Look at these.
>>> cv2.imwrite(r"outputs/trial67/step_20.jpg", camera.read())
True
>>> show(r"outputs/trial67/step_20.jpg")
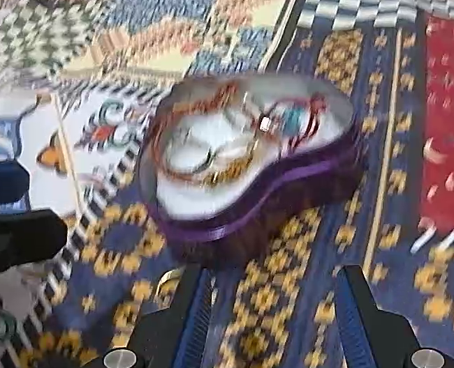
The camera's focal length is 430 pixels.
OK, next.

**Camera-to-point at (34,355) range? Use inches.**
It's about 6.5 inches away.

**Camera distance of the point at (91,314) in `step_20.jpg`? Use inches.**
It's about 6.9 inches away.

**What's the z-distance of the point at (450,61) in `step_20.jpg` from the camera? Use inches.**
I'd estimate 8.8 inches.

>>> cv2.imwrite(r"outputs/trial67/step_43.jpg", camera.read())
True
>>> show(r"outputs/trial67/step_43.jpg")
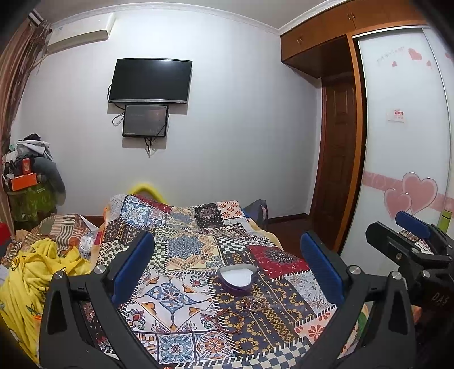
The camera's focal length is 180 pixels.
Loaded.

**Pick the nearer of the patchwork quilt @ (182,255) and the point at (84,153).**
Should be the patchwork quilt @ (182,255).

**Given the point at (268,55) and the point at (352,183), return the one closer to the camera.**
The point at (352,183) is nearer.

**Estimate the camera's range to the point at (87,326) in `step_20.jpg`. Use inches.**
About 6.7 inches from the camera.

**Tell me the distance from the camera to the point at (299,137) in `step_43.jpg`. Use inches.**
I'd estimate 78.3 inches.

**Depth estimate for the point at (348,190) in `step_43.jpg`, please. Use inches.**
64.1 inches or so.

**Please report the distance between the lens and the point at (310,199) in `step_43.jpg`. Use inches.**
That's 88.2 inches.

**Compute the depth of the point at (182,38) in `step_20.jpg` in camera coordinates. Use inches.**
Looks like 11.8 inches.

